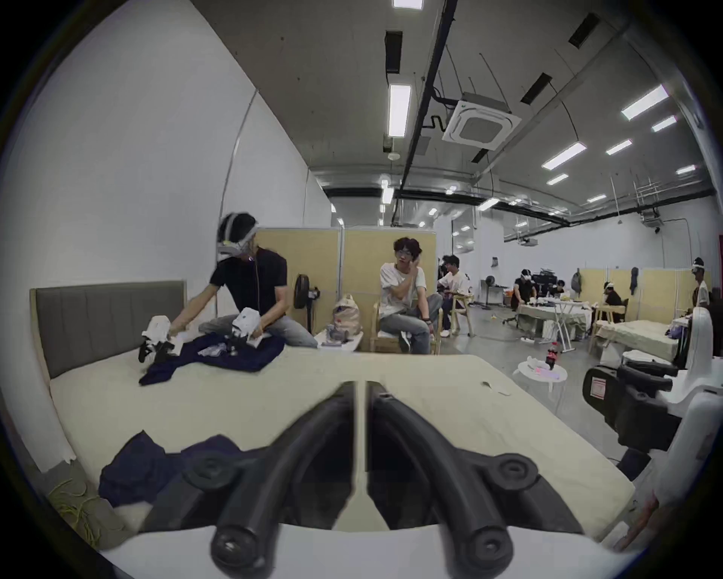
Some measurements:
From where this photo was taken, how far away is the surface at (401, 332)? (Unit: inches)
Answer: 61.4 inches
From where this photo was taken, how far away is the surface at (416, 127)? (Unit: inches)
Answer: 123.3 inches
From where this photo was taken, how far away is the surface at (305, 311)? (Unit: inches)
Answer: 81.5 inches
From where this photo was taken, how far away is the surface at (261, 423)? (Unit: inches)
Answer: 19.3 inches
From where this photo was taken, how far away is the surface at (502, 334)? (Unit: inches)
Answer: 128.8 inches
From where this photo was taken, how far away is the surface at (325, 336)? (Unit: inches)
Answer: 76.6 inches
